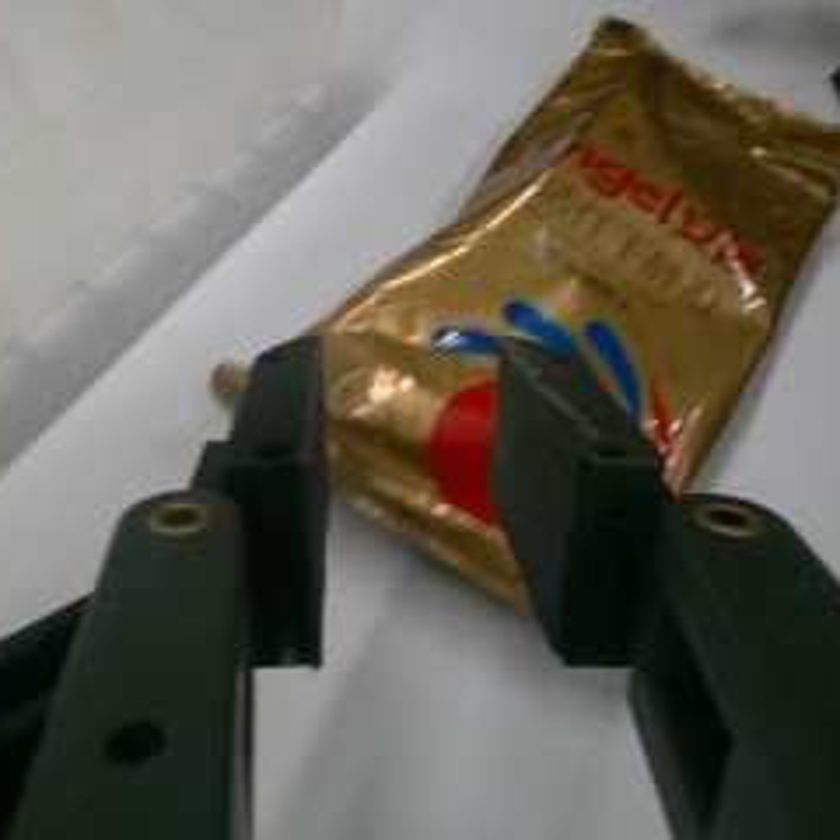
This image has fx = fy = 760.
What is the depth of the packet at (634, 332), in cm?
17.1
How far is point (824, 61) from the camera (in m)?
0.290
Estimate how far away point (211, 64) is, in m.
0.193
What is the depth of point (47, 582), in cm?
15.1
